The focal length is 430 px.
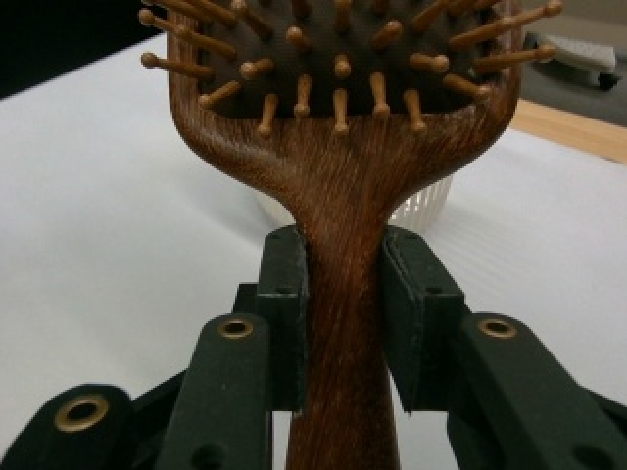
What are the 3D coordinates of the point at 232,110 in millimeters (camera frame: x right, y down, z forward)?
(-16, -25, 85)

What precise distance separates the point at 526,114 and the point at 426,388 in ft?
1.40

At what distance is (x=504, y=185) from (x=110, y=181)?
31.9 centimetres

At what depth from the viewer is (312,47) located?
0.08 m

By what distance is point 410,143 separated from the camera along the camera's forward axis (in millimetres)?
85

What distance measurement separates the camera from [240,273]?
0.28 metres

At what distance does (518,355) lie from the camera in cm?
6.1

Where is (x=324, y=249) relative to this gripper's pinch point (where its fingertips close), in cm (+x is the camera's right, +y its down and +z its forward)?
(-0.4, -0.3, -2.7)

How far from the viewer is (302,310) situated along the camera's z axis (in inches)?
2.81

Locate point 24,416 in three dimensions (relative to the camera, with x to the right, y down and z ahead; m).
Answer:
(-0.149, 0.094, 0.214)

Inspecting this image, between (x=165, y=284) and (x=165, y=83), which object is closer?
(x=165, y=284)

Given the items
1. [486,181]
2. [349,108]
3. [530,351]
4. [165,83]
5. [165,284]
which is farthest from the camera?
[165,83]

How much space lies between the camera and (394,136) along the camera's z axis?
0.278ft

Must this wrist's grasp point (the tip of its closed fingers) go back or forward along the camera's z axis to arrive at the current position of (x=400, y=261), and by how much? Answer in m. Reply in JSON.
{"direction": "back", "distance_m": 0.031}

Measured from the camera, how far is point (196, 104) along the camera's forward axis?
3.33 inches

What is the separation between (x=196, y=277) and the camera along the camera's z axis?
277 millimetres

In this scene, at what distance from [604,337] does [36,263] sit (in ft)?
1.18

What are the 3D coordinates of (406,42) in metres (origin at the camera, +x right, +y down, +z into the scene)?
(0.018, -0.037, 0.082)

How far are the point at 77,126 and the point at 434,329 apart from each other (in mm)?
451

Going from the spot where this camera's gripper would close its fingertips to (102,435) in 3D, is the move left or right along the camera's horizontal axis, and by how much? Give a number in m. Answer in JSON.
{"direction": "left", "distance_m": 0.032}

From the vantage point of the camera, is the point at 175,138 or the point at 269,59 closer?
the point at 269,59

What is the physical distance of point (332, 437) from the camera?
81 mm

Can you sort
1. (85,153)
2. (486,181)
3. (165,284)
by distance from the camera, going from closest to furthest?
(165,284) < (486,181) < (85,153)

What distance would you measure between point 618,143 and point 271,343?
43.7 centimetres

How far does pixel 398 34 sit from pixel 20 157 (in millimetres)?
418

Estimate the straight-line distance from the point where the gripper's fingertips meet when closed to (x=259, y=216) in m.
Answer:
0.21
